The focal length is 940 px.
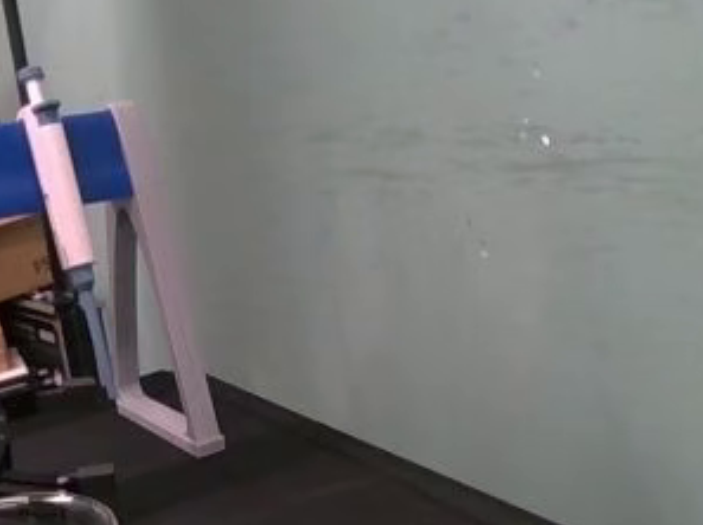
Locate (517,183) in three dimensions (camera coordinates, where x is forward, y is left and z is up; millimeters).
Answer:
(932, -153, 72)

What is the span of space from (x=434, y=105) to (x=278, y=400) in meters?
0.560

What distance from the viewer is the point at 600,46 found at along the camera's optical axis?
834 millimetres

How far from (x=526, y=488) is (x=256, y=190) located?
1.840ft

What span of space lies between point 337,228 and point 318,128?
0.122 metres

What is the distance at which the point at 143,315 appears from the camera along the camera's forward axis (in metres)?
1.756

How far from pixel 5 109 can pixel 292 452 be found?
168.0 cm

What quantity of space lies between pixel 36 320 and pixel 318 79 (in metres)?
0.920

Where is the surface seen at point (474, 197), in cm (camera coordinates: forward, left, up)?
(97.8, -11.9, 6.2)

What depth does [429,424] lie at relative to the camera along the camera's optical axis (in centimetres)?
110.4

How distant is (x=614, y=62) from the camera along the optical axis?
0.826 m

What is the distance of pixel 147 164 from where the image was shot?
72.2cm

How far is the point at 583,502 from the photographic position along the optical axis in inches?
36.80

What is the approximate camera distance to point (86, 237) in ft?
2.178

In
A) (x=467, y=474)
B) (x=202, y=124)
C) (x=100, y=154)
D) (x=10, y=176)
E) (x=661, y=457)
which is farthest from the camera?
(x=202, y=124)

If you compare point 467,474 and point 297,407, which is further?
point 297,407

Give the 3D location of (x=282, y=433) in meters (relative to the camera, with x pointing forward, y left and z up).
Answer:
(0.756, 0.056, -0.141)

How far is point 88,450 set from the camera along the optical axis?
2.461ft

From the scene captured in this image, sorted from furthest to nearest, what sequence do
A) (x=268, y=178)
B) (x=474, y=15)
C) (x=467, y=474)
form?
(x=268, y=178), (x=467, y=474), (x=474, y=15)

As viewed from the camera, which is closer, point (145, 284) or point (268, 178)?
point (268, 178)

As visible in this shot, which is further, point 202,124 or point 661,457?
point 202,124

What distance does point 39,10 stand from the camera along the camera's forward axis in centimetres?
184.4

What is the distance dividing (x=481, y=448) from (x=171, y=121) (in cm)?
74.3
